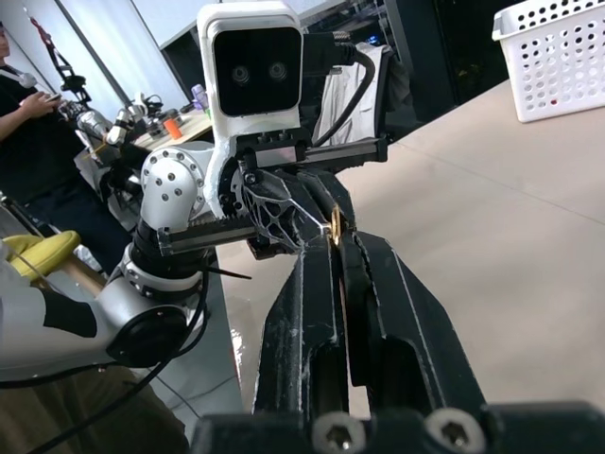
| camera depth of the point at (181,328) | 0.344 metres. |
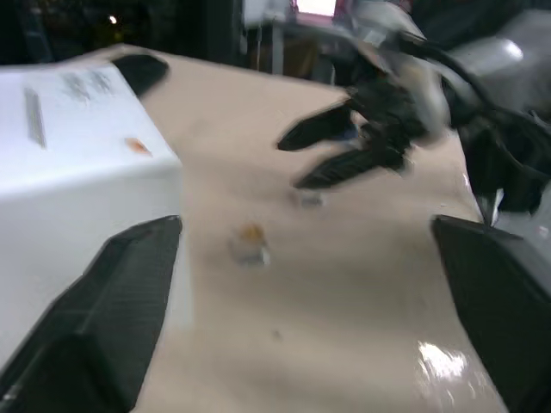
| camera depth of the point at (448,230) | 0.091 metres. |
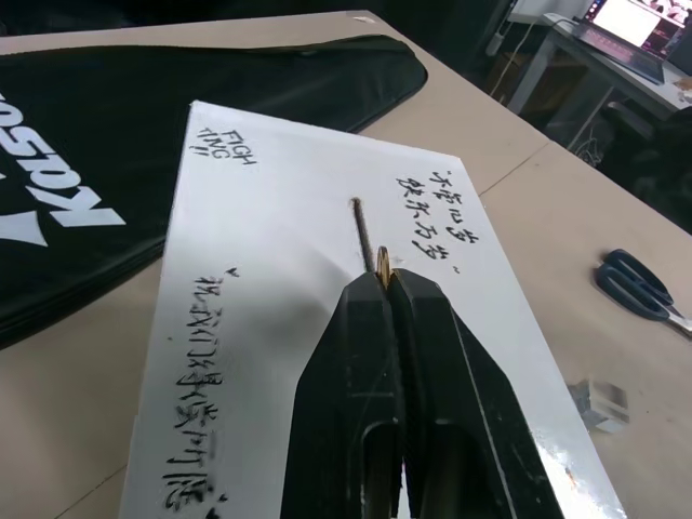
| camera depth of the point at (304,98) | 0.444 metres. |
